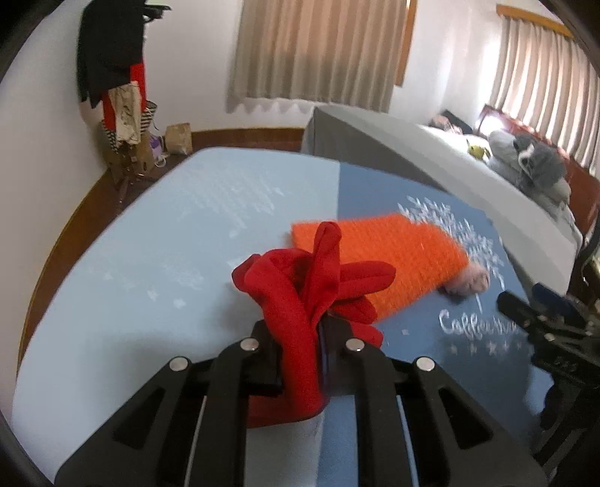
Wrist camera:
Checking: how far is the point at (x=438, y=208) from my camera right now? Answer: 1.1 feet
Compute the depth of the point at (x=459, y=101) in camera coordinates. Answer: 6.6 feet
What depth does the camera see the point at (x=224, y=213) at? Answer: 0.8 feet
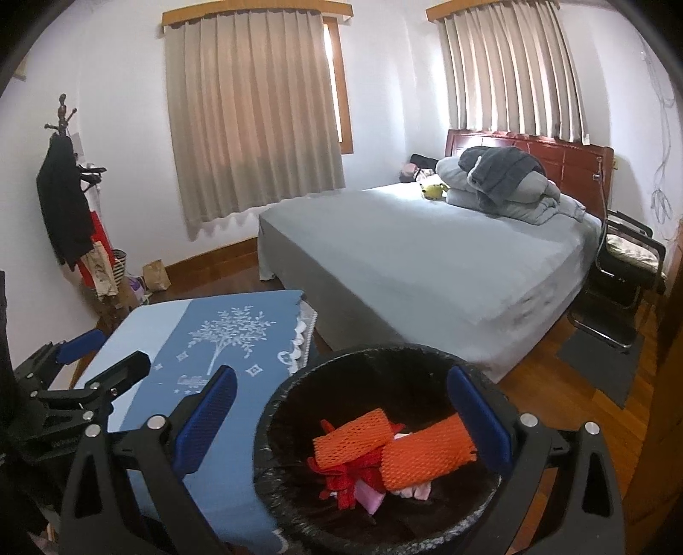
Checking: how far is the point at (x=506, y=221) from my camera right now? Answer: 3.7 feet
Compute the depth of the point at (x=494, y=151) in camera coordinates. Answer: 3.6 feet
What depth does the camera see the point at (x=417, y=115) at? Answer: 8.5 feet
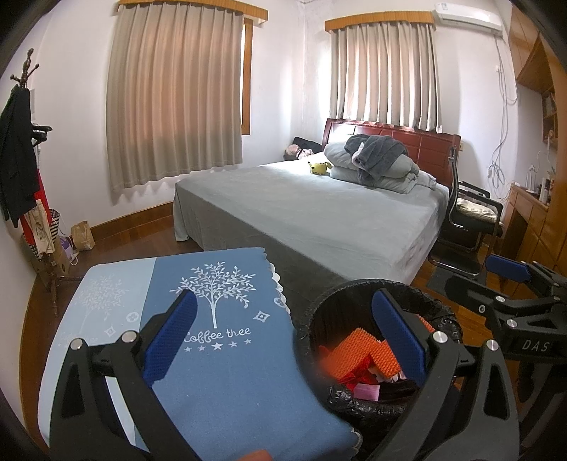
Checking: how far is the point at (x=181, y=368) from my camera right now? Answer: 0.9 feet
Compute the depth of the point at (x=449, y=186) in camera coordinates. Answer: 5.8 feet
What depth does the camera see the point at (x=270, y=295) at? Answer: 1.5 feet
